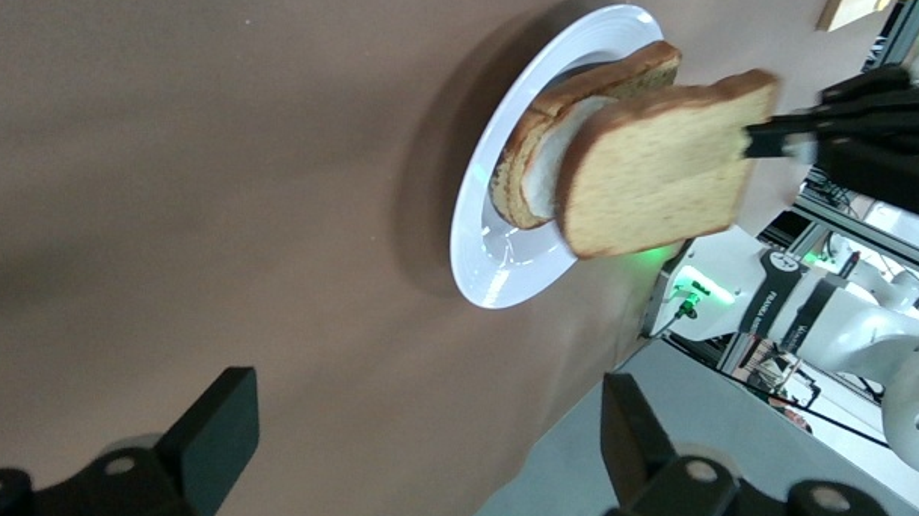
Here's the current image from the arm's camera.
<question>Suppose the left side of the image were blacked out. Would the held slice at (x=652, y=171) be hidden?
A: yes B: no</question>
<answer>B</answer>
<question>Dragging the held slice at (x=652, y=171) to the left in the image: away from the centre or toward the centre?
A: away from the centre B: toward the centre</question>
<answer>B</answer>
